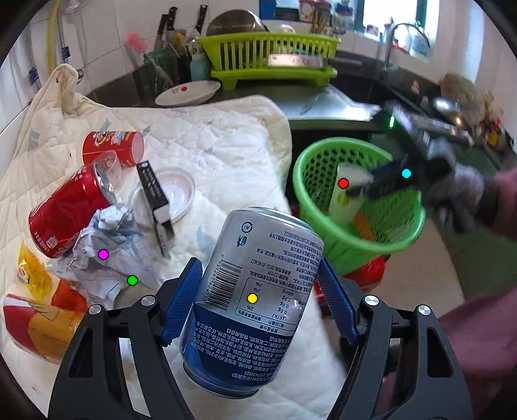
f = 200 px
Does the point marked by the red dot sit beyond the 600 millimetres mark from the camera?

No

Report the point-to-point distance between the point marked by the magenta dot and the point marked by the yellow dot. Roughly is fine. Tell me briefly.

Just about 149 millimetres.

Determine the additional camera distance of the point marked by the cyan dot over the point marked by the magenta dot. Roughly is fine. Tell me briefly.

About 49 millimetres further away.

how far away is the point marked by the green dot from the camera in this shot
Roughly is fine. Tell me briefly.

163 millimetres, roughly.

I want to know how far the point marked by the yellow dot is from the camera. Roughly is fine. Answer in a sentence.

It's 91 millimetres away.

